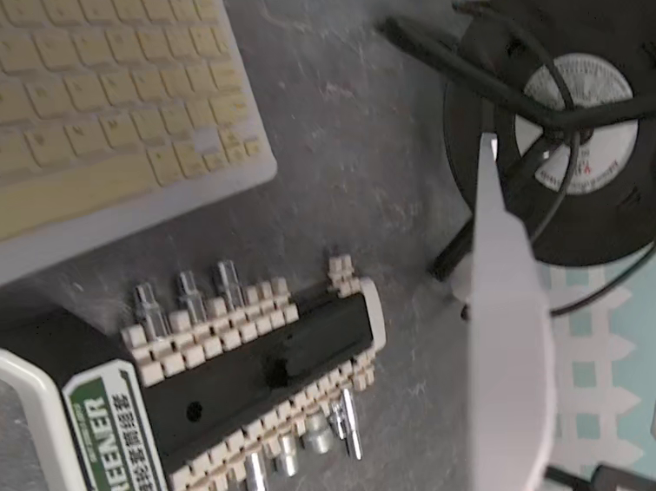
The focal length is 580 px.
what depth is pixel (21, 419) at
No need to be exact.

25 centimeters

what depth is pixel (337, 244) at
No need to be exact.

44 centimeters

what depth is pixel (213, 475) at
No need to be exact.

32 centimeters

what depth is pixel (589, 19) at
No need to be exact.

44 centimeters

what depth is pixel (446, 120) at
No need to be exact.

52 centimeters

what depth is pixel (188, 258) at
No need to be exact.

34 centimeters

